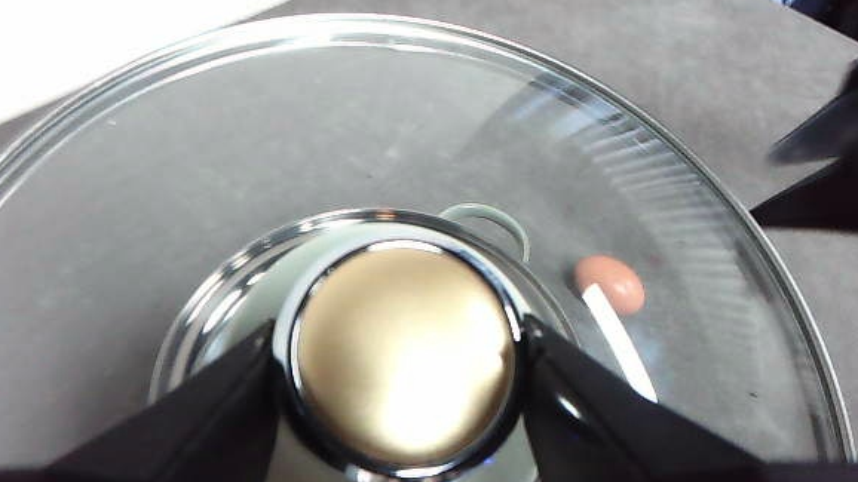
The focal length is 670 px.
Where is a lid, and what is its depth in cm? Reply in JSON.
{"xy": [248, 128], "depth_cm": 68.6}
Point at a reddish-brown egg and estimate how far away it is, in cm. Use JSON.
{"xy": [607, 272], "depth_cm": 54.7}
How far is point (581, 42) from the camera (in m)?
0.802
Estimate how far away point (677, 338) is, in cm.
54.9
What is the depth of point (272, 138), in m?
0.678
